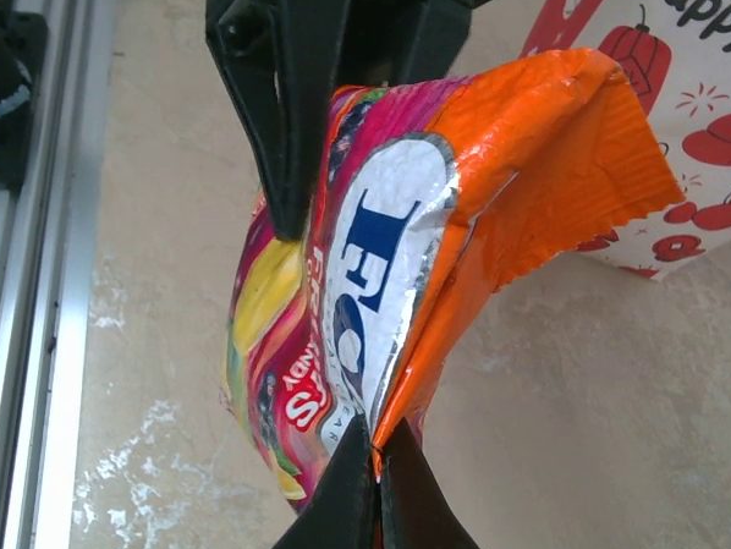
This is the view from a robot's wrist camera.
the packet at <388, 292> range from camera (inches) ... 3
depth of the spot at <230, 224> (inches) ... 16
lens-to-spot at <663, 418> distance (inches) ... 16
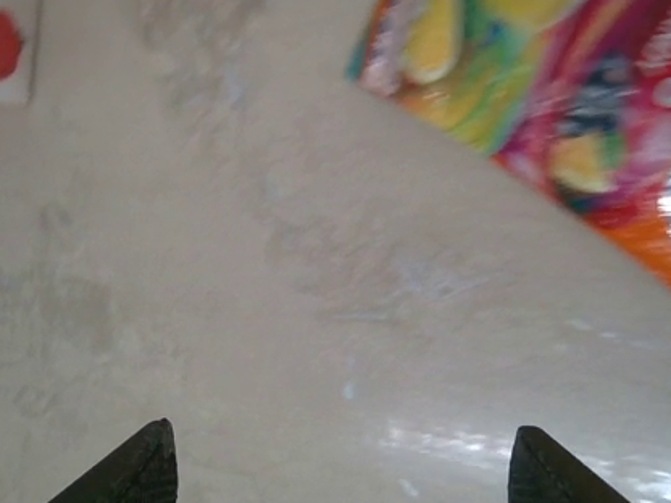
the red-yellow packet at <586, 5> range from camera (inches) ... 6
depth of the spot at <426, 289> (inches) ... 9
lens-to-spot at <495, 36> distance (inches) ... 7
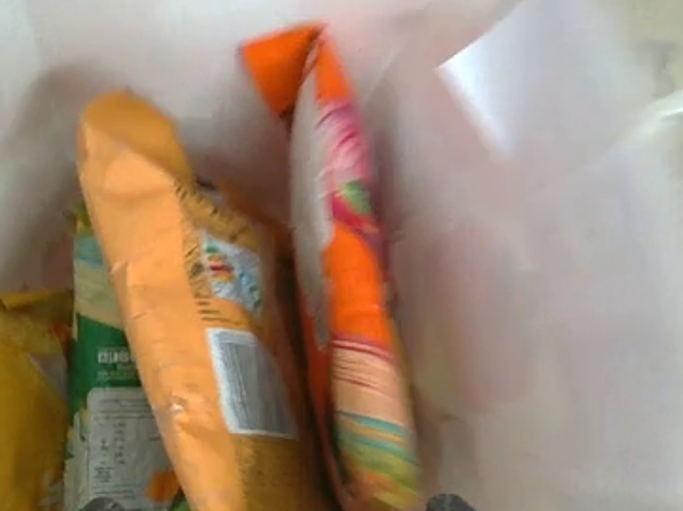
the orange packet at <207, 472> range from camera (inches) ... 7
depth of the spot at <369, 468> (inches) ... 7
lens-to-spot at <108, 16> distance (inches) ... 8
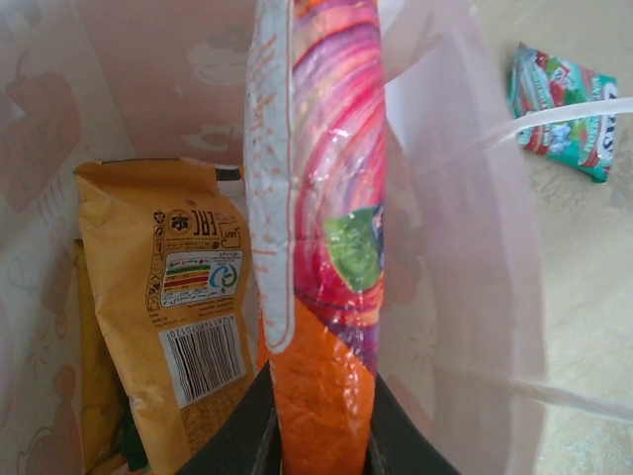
the teal packet at <572, 144> range from camera (inches) ... 17
depth of the glossy packet at <326, 198> (inches) ... 2
lens-to-spot at <202, 428> distance (inches) ... 6
